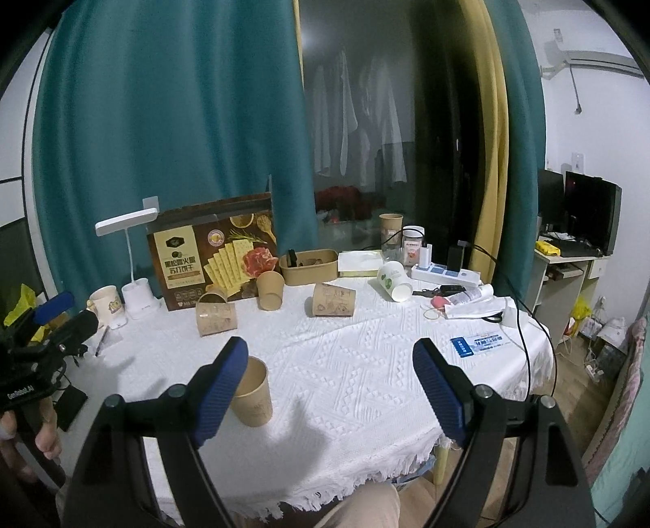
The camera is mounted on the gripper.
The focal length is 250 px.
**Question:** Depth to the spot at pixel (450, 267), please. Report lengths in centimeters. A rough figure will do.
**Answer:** Approximately 62 centimeters.

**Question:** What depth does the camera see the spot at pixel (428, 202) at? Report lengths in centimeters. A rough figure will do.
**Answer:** Maybe 120 centimeters.

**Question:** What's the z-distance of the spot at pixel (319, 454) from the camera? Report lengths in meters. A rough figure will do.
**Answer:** Looks like 0.25 meters.

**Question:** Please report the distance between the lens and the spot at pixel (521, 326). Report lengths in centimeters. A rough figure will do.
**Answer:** Maybe 39 centimeters.

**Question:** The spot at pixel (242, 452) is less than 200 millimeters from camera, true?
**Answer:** No.

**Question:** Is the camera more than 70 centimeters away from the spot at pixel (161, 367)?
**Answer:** No.

